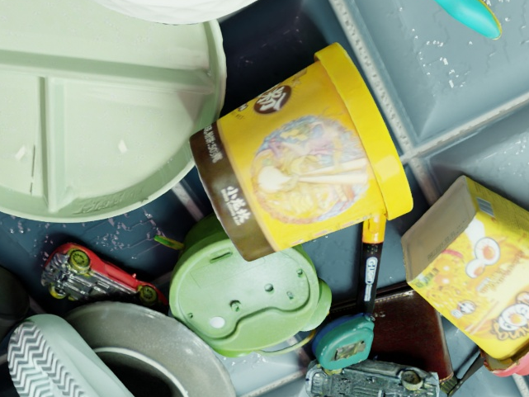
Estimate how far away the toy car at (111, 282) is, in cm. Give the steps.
Edges: (41, 275), (168, 301)
Real size ≈ 10.5 cm
Apparent size = √((168 − 41)² + (301 − 275)²) = 130 px
Focal length ≈ 760 px
Depth = focal length × real size ÷ apparent size = 760 × 10.5 ÷ 130 = 61.4 cm
